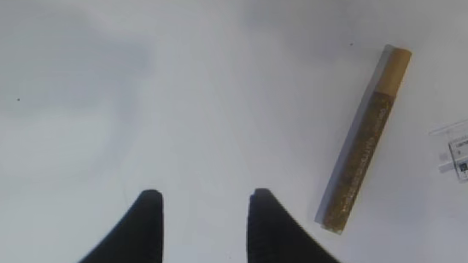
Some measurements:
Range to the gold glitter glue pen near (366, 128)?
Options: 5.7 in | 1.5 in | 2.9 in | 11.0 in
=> 11.0 in
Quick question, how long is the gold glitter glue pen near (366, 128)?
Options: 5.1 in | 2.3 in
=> 5.1 in
